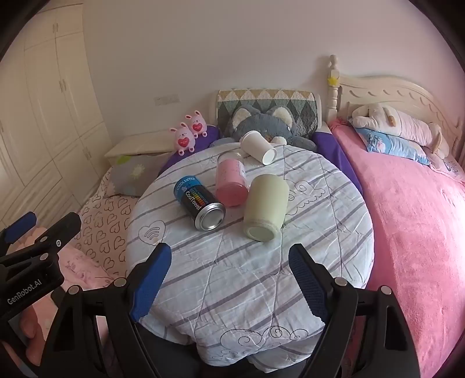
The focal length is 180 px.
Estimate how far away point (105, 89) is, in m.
1.281
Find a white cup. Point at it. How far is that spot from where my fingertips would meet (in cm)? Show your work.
Where the fingertips would meet: pixel (230, 249), depth ≈ 12.9 cm
White cup: pixel (254, 143), depth ≈ 46.6 cm
Forward = object depth − fingertip depth = 46.6 − 12.9 = 33.7 cm
Right of the fingertips ≈ 6.9 cm
Down from the fingertips ≈ -18.7 cm
Distance = √(forward² + right² + down²) = √(33.7² + 6.9² + (-18.7)²) = 39.2 cm
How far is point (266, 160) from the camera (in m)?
0.463
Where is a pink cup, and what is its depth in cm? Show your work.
Location: (231, 184)
Edge pixels: (216, 179), (245, 179)
Size in the image = 245 − 216 = 29 px
Real size ≈ 6.0 cm
Distance from the camera = focal length × real size ÷ size in the image = 180 × 6.0 ÷ 29 = 37.2 cm
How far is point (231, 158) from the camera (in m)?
0.401
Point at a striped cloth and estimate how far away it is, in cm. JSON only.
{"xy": [230, 294], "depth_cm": 23.8}
